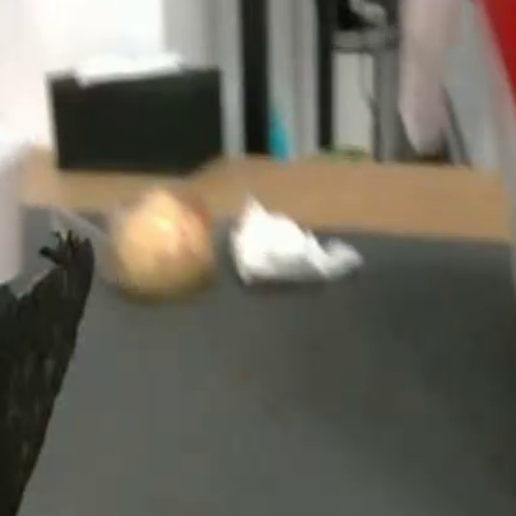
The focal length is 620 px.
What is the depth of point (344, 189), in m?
0.760
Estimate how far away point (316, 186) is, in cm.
77.2
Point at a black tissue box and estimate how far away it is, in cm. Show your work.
Pixel: (158, 121)
Edges: (54, 126), (222, 118)
Size in the image = sqrt((222 - 54)^2 + (126 - 118)^2) = 168 px
Physical size ≈ 22.1 cm
Distance = focal length * physical size / size in the image = 620 * 22.1 / 168 = 81.6 cm
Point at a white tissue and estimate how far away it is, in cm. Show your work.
Pixel: (273, 249)
Edges: (232, 233), (329, 278)
Size in the image = sqrt((329 - 232)^2 + (278 - 233)^2) = 107 px
Physical size ≈ 8.6 cm
Distance = focal length * physical size / size in the image = 620 * 8.6 / 107 = 49.8 cm
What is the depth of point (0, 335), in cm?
9.2
